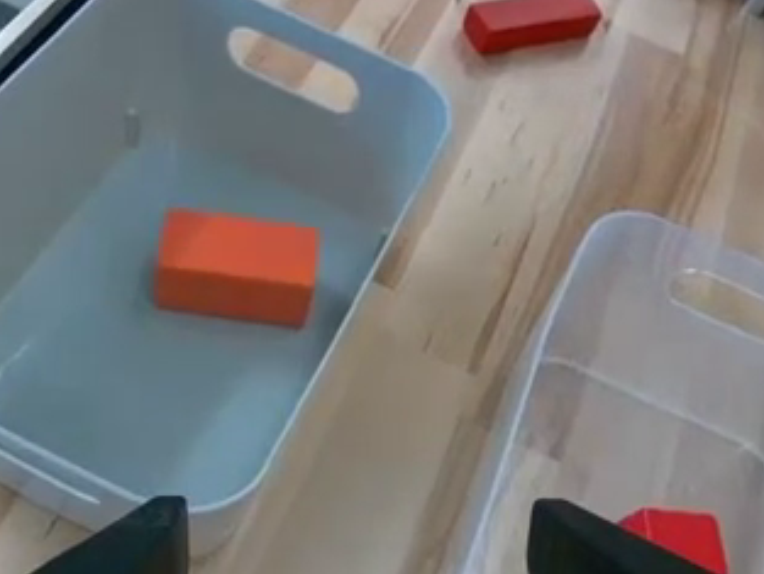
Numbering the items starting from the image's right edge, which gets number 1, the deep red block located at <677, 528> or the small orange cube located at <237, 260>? the deep red block
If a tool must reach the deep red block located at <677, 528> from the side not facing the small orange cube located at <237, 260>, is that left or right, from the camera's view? right
